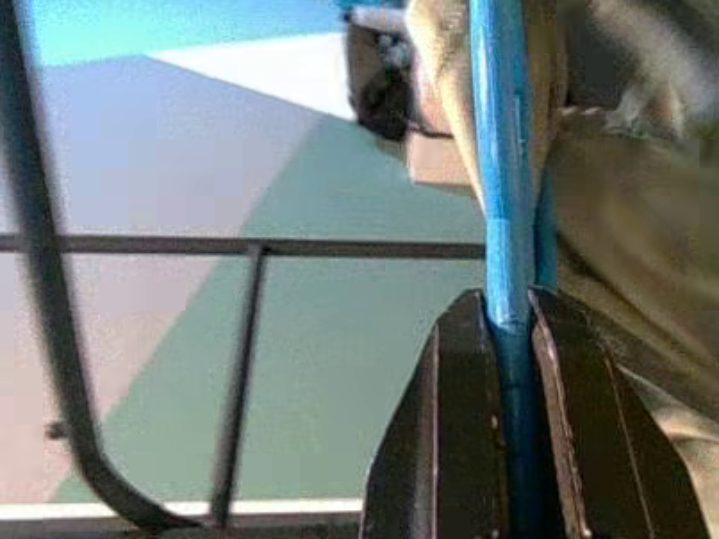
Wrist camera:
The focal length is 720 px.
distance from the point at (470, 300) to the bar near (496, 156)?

20 millimetres.

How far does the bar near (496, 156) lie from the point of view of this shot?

97 millimetres.

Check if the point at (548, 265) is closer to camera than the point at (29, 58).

Yes.

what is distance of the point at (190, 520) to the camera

601 millimetres.

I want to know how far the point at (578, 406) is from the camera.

74 millimetres.

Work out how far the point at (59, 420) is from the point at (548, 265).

473 millimetres.

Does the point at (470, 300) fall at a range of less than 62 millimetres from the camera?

No.

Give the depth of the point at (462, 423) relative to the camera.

73 millimetres.

